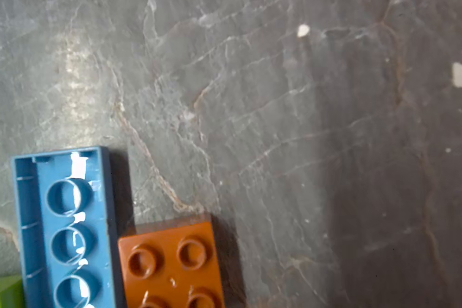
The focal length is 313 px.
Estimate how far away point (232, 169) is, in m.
0.12
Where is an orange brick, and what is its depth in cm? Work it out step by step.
Position in the image: (172, 276)
Edges: (124, 288), (220, 272)
Size in the image = √((220 − 124)² + (288 − 272)²) = 97 px
True size ≈ 3.1 cm
Depth = focal length × true size / size in the image = 313 × 3.1 / 97 = 10.0 cm
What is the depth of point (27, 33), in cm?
12.4
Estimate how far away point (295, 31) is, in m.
0.12
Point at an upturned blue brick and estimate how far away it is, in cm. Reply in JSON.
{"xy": [67, 244], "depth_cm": 11.3}
